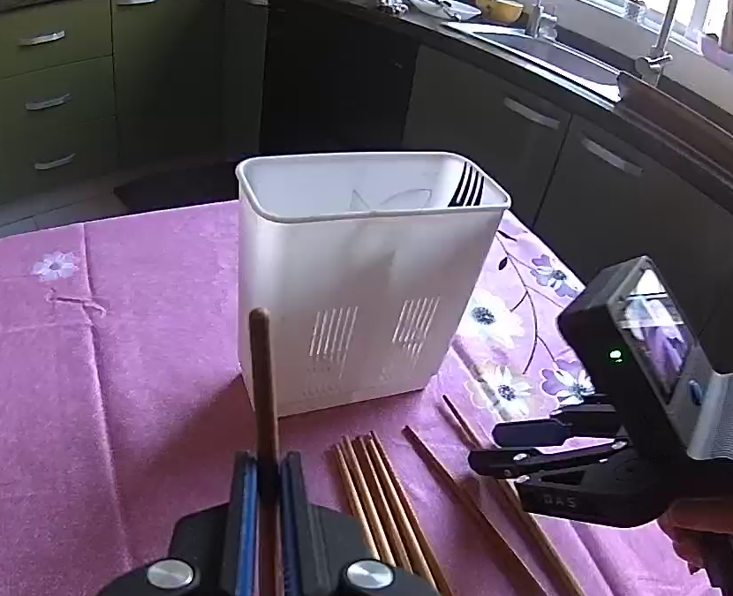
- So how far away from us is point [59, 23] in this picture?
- 1.291 m
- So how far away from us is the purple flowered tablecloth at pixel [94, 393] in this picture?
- 0.328 m
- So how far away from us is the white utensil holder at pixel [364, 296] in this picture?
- 0.294 m
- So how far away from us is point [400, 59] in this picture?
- 1.187 m
